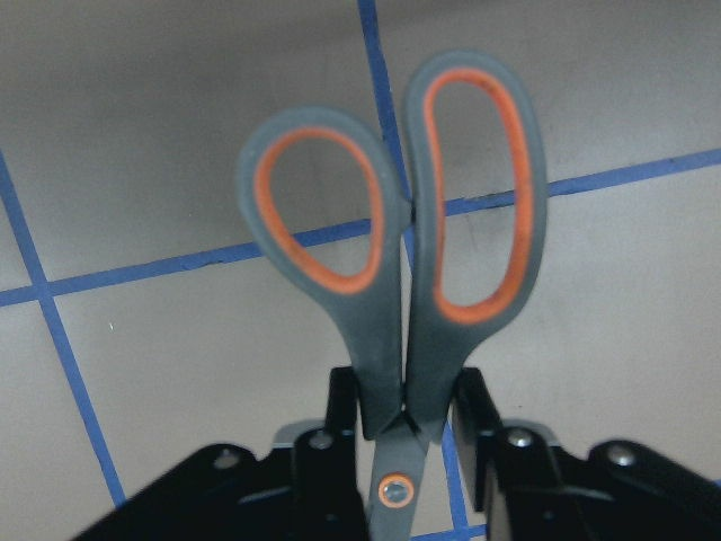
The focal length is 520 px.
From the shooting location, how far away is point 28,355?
0.334m

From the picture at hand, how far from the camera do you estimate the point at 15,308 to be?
33.1cm

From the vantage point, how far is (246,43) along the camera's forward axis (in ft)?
1.016

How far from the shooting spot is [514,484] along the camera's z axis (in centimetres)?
9.6

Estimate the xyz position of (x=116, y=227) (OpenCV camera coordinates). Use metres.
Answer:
(-0.153, -0.026, 0.320)

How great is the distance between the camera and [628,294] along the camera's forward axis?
1.126ft

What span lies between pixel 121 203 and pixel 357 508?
28.5 centimetres

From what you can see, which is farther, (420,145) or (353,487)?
(420,145)

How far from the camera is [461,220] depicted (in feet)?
1.089

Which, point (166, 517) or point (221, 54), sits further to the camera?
point (221, 54)

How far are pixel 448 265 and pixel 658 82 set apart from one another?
0.172 metres

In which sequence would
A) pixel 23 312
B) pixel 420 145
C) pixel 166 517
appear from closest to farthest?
pixel 166 517 → pixel 420 145 → pixel 23 312

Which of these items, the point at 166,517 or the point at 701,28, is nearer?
the point at 166,517

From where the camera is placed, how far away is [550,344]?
346 mm

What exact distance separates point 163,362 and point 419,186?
0.254m

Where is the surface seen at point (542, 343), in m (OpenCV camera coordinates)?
(0.117, 0.049, 0.345)

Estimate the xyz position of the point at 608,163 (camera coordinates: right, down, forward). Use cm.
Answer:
(15.4, -6.7, 33.0)

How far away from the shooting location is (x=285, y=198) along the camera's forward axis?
0.325 metres

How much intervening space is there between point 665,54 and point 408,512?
0.315 meters

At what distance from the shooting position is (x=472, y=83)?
12.65 inches

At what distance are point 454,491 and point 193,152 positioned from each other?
29.6cm

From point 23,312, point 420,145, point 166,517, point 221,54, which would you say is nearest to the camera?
point 166,517

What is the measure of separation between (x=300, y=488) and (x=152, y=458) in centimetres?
29.1
